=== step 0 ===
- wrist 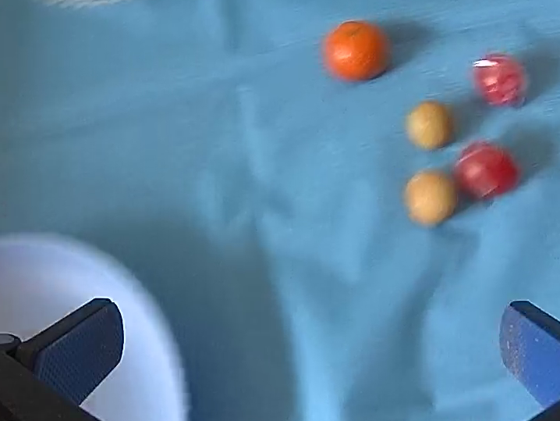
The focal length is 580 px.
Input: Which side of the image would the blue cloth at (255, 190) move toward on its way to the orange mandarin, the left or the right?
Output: right
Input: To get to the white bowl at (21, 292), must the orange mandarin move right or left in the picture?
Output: left
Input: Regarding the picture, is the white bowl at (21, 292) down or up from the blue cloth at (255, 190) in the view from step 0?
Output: down
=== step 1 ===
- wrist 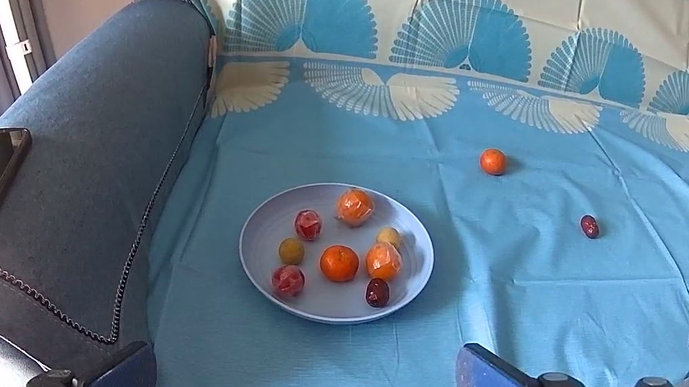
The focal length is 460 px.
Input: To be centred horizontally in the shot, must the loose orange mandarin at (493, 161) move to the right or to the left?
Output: left
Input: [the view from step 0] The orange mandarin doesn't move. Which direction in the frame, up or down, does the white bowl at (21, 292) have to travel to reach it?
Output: up
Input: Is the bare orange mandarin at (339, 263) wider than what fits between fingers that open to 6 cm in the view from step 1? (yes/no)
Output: no
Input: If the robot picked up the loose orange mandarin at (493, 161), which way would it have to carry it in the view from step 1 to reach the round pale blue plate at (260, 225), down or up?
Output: down
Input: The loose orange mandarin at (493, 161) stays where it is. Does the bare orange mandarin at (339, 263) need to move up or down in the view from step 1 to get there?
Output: up
